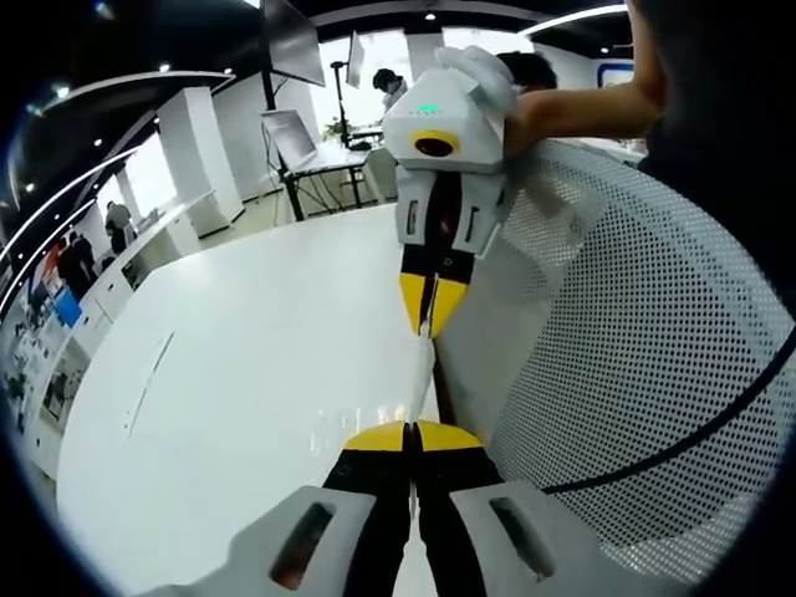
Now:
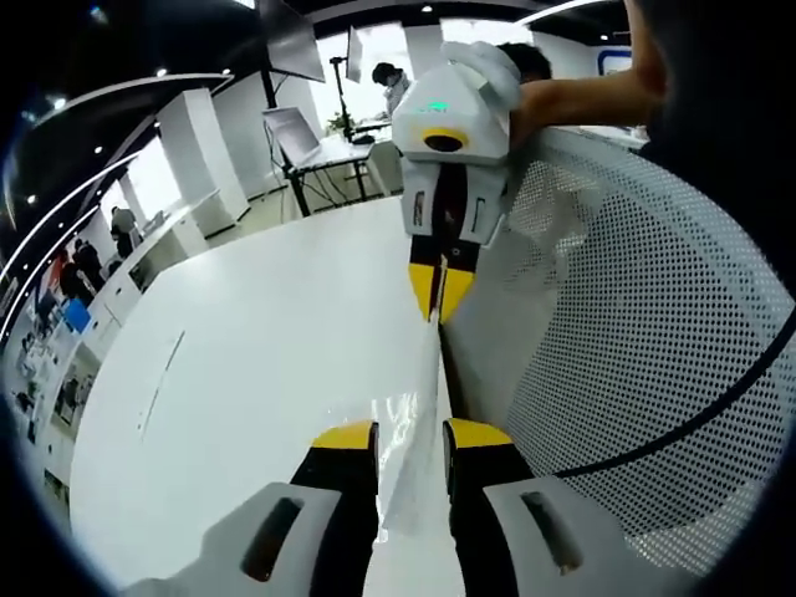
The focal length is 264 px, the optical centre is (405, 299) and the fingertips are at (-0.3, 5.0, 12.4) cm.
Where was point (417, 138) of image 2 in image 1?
[408, 142]
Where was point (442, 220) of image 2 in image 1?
[436, 230]
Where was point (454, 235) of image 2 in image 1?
[447, 244]
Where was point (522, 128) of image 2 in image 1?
[519, 138]
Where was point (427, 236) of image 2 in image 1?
[419, 246]
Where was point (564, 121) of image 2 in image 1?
[562, 133]
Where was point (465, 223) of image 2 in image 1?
[459, 232]
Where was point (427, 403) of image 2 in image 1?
[415, 416]
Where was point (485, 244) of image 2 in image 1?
[479, 254]
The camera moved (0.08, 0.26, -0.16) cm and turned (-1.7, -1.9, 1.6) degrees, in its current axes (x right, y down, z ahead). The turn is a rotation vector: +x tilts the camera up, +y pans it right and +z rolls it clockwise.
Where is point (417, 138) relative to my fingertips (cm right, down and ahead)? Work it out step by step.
Match in image 1: (408, 142)
Lens distortion: too large to triangulate
Depth: about 13.1 cm
Right of the camera: about 0.7 cm
Down from the camera: about -9.2 cm
From the fingertips = (right, down, depth) - fingertips = (0.7, -9.2, 13.1) - (-0.3, 5.0, 12.4) = (1.0, -14.2, 0.7) cm
Between the fingers? no
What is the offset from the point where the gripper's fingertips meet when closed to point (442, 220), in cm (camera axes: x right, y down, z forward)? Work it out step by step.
Match in image 1: (436, 230)
Lens distortion: small
Corrected for the turn = (436, 230) rotated by (1.7, 1.9, -1.6) degrees = (443, 220)
Parallax in x = 443 - 442 = 1 px, too small to triangulate
Depth: about 19.3 cm
Right of the camera: about 2.8 cm
Down from the camera: about -5.9 cm
From the fingertips = (right, down, depth) - fingertips = (2.8, -5.9, 19.3) - (-0.3, 5.0, 12.4) = (3.1, -10.9, 6.9) cm
Between the fingers? no
